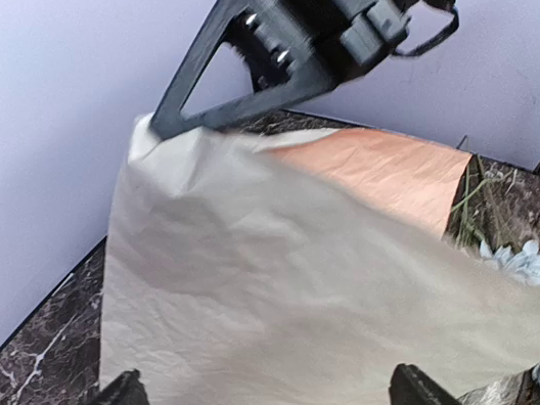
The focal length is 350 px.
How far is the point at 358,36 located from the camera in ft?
0.391

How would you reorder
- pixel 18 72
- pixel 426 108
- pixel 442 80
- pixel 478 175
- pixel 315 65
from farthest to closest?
1. pixel 426 108
2. pixel 442 80
3. pixel 478 175
4. pixel 18 72
5. pixel 315 65

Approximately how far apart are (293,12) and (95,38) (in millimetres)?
524

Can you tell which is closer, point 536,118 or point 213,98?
point 536,118

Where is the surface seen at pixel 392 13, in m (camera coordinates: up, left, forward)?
(0.072, -0.047, 0.116)

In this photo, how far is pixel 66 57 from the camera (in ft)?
1.554

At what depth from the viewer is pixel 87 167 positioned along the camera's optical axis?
22.55 inches

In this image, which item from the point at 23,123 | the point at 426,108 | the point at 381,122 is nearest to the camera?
the point at 23,123

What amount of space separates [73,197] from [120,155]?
0.405 ft

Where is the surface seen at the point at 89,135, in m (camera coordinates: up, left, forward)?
(0.119, 0.320, 0.559)

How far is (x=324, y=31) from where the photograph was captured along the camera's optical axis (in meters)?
0.132

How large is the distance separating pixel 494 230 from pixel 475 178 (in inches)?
5.16

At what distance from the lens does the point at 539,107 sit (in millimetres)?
540

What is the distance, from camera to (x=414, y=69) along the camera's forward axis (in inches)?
26.17

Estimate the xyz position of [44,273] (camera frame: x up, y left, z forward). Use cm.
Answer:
(-13.0, 41.2, 54.1)

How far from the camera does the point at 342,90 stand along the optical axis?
81.0 cm

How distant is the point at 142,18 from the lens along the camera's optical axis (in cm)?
56.9

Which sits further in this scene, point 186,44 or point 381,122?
point 381,122

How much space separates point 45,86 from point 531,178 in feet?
2.900

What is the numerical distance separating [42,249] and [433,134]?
0.843m

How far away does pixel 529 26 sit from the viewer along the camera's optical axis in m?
0.457

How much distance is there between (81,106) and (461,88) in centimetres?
73.1
